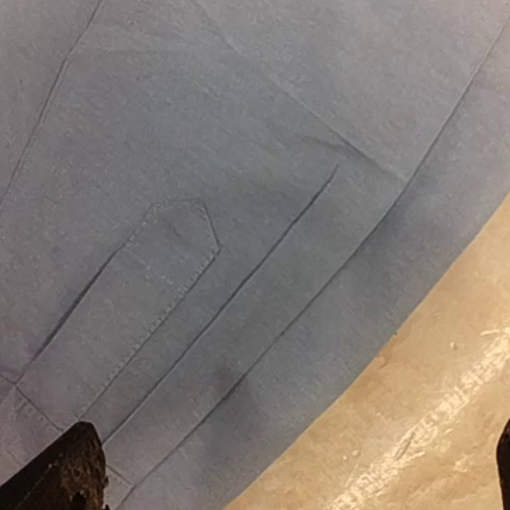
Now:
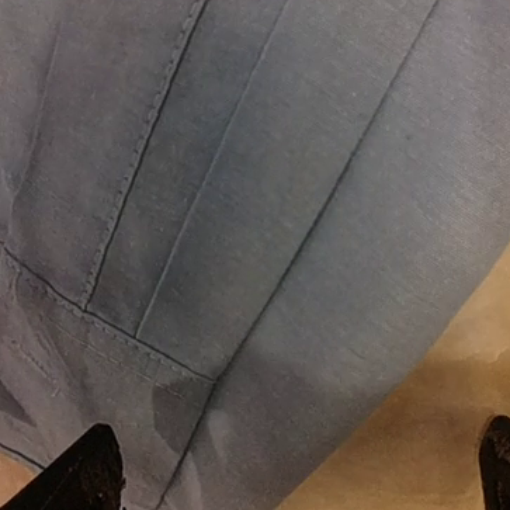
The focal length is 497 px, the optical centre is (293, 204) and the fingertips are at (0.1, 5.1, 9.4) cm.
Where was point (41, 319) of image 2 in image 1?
[32, 434]
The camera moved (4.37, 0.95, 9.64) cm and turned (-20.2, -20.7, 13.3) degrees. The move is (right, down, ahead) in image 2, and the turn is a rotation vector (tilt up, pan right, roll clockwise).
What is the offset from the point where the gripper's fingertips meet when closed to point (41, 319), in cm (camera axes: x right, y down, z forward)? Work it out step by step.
In image 1: (32, 434)
Lens distortion: too large to triangulate
Depth ≈ 11.8 cm
Right of the camera ≈ -6.7 cm
Down from the camera ≈ 3.0 cm
From the fingertips = (right, down, depth) - fingertips = (-6.7, 3.0, 11.8) - (0.1, 5.1, 9.4) = (-6.8, -2.1, 2.4) cm
Between the fingers? no
